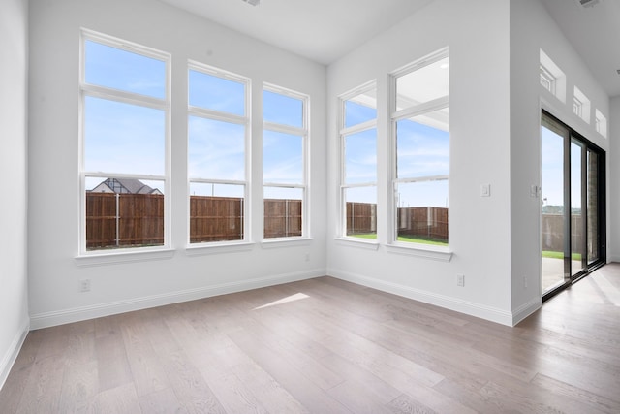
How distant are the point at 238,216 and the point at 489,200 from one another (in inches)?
114

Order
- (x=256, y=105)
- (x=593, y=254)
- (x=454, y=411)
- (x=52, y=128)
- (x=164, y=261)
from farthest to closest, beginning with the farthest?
(x=593, y=254) > (x=256, y=105) > (x=164, y=261) > (x=52, y=128) > (x=454, y=411)

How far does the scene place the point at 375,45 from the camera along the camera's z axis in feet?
13.6

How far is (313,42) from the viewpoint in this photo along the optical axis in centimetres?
425

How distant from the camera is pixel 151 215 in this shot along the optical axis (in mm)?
3482

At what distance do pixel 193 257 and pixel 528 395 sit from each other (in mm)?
3272

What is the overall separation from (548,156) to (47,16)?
17.7ft

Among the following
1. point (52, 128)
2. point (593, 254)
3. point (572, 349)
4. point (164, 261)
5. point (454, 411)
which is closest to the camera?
point (454, 411)

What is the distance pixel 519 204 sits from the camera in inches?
118

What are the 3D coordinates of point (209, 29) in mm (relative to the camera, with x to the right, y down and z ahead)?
(-1212, -2144, 3785)

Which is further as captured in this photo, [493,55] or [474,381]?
[493,55]

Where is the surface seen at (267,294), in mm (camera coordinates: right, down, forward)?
(-526, 1089, 3910)

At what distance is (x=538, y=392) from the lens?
6.00 ft

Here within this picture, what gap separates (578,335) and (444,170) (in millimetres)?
1873

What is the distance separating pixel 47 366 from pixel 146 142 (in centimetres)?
223

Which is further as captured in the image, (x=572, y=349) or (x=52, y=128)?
(x=52, y=128)

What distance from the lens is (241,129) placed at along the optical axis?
414 cm

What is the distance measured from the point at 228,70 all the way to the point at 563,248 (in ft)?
16.0

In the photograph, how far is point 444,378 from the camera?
198cm

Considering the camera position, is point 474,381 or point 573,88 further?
point 573,88

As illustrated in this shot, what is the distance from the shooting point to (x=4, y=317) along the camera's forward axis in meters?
2.07

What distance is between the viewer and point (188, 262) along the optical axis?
3646 mm

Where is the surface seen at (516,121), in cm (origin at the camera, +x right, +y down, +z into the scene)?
(196, -81, 296)
